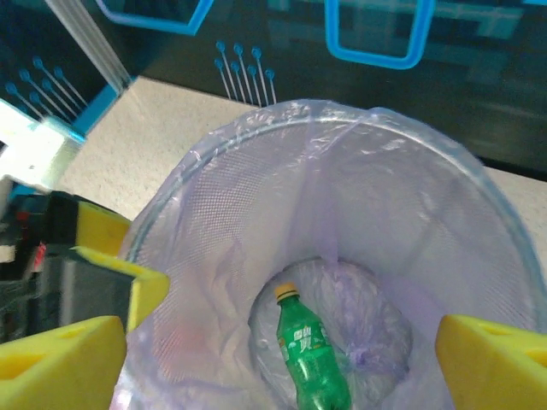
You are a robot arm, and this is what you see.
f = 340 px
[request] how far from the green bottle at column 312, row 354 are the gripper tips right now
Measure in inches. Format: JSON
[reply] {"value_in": 12.8}
